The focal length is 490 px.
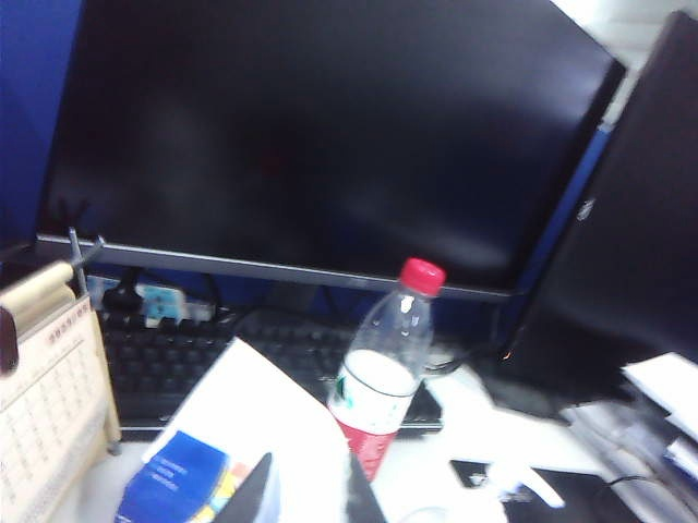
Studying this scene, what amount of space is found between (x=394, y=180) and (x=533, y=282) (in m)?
0.332

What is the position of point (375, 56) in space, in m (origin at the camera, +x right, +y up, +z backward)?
(0.016, 0.185, -0.444)

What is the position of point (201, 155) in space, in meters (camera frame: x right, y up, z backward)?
(-0.128, 0.088, -0.405)

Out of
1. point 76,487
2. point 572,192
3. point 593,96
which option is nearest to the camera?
point 76,487

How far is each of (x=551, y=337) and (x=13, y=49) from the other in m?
0.722

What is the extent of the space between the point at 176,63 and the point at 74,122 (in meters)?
0.082

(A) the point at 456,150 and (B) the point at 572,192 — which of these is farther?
(B) the point at 572,192

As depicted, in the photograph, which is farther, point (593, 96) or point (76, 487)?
point (593, 96)

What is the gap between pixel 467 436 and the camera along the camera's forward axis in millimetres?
624

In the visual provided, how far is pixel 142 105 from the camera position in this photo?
366 mm

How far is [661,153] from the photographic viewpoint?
65.6 centimetres

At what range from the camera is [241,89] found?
0.398 metres

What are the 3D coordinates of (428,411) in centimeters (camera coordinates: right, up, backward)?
(7.9, -16.9, -56.3)

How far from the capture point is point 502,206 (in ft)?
2.066

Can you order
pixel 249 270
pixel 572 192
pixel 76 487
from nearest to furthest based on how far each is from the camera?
pixel 76 487 → pixel 249 270 → pixel 572 192

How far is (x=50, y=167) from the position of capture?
0.354m

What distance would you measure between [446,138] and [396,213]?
0.095 metres

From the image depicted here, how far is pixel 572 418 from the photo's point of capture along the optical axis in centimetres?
75.5

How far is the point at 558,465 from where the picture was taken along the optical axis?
25.19 inches

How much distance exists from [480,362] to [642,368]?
231mm

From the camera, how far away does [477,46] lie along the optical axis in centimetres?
49.6

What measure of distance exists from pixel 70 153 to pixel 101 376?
16.4cm
